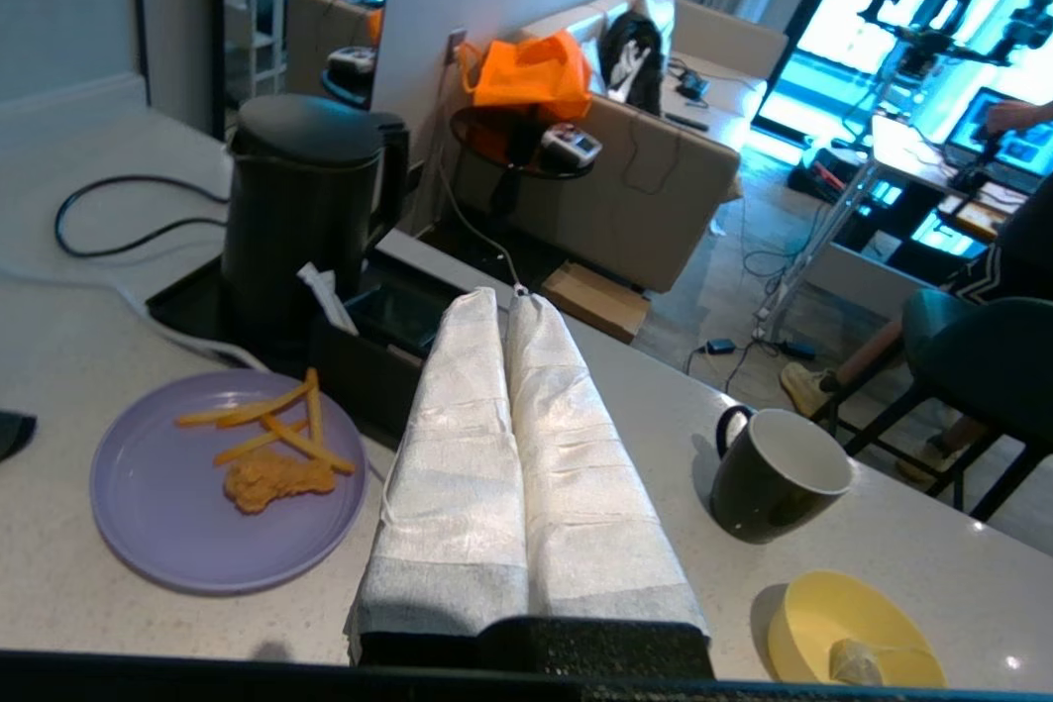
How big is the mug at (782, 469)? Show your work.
Actual size ≈ 10.8 cm
Edge pixels: (775, 537), (789, 411)
Size in pixels = sqrt((789 - 775)^2 + (537 - 411)^2) = 127 px
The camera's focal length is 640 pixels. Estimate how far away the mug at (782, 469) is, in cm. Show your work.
Distance = focal length * actual size / size in pixels = 640 * 10.8 / 127 = 54.4 cm
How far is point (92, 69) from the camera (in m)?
0.836
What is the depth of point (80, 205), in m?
0.705
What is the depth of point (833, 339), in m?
2.556
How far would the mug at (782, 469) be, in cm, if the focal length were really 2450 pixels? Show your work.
Distance = focal length * actual size / size in pixels = 2450 * 10.8 / 127 = 208.3 cm
